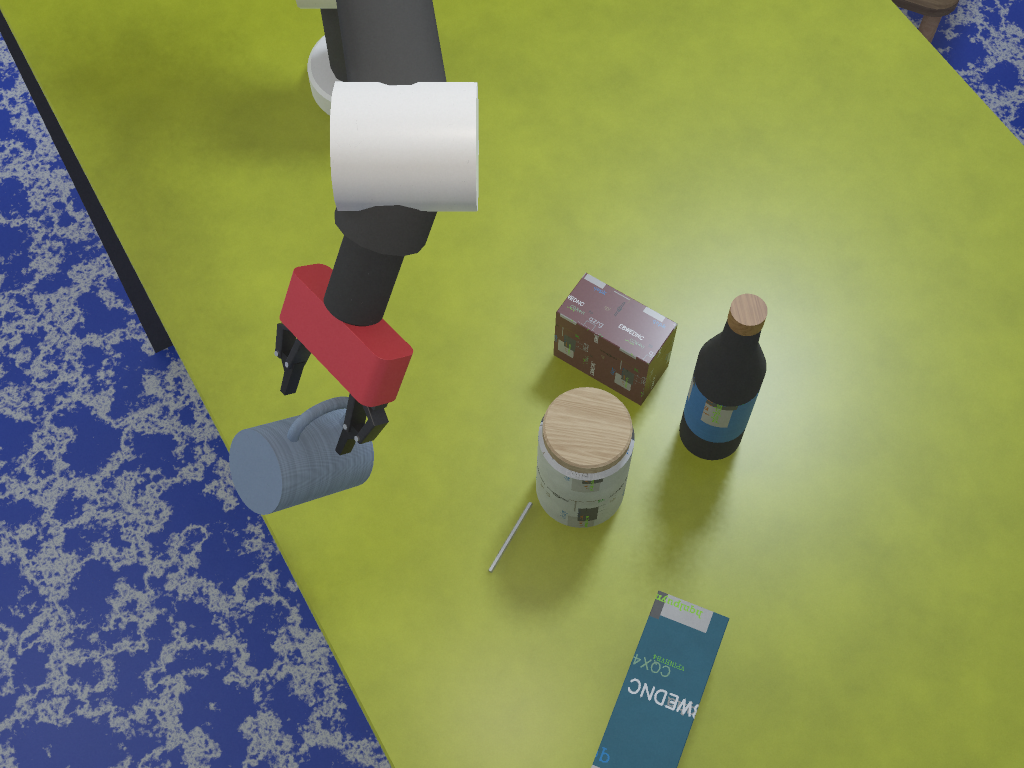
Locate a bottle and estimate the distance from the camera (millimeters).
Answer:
(726, 383), 1152 millimeters

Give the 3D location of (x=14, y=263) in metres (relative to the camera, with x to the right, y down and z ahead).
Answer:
(-0.913, -0.221, 2.483)

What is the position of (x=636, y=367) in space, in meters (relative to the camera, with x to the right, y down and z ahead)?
(0.115, -0.015, 1.250)

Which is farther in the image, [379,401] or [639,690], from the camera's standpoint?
[639,690]

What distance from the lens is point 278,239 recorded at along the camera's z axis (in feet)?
4.571

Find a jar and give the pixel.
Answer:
(584,457)

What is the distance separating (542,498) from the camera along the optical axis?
1236mm

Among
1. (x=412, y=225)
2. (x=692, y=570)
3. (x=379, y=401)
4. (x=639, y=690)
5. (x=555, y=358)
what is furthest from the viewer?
(x=555, y=358)

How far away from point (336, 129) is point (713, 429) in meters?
0.479

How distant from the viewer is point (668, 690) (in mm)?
1114

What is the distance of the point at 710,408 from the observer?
1.192m

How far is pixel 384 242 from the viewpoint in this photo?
0.969 m

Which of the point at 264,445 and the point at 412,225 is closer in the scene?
the point at 412,225

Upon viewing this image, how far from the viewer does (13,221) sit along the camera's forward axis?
8.284 feet

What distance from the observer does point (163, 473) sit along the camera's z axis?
229.3cm

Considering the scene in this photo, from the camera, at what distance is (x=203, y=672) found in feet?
7.012

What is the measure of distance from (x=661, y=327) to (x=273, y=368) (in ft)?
1.249

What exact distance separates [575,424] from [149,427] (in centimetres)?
136.6

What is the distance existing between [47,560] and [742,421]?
141.8 cm
